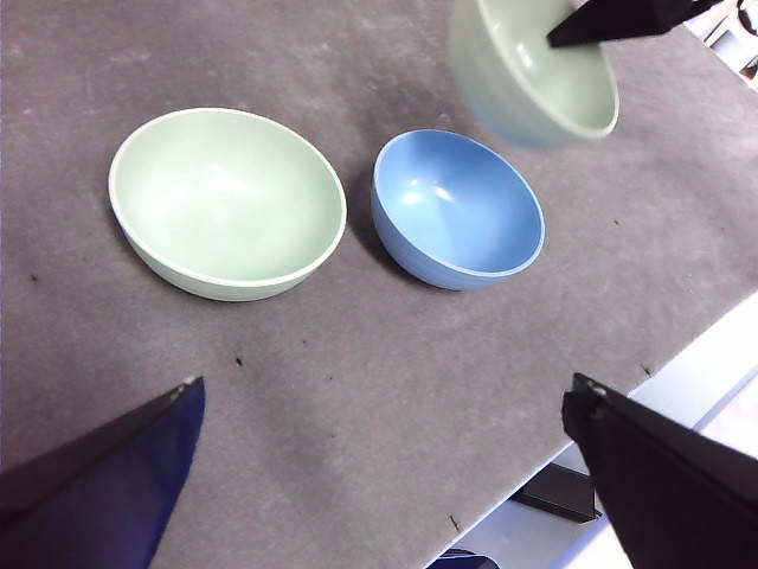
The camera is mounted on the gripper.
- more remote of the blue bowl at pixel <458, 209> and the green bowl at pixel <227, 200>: the blue bowl
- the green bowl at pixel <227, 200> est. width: 14 cm
